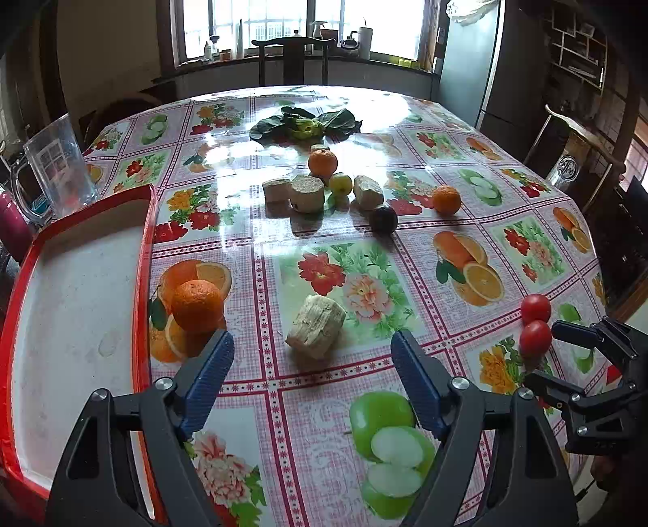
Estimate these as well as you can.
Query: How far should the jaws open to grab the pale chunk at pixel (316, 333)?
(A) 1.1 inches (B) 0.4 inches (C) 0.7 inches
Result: A
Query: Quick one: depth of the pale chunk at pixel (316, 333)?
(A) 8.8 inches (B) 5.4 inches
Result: B
